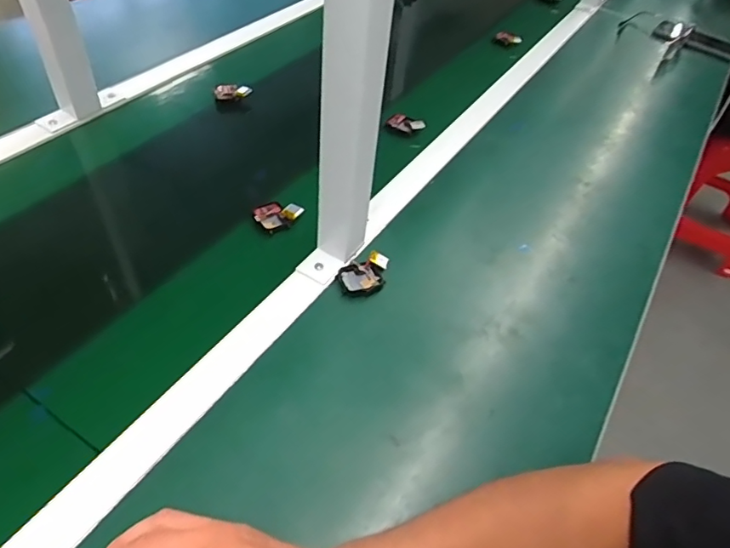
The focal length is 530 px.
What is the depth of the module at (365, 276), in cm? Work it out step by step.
Opposite edges: (340, 287), (389, 260)
Actual size: about 5.9 cm
Apparent size = sqrt((389 - 340)^2 + (287 - 260)^2) = 56 px
Distance from the camera = focal length * actual size / apparent size = 530 * 5.9 / 56 = 55.8 cm
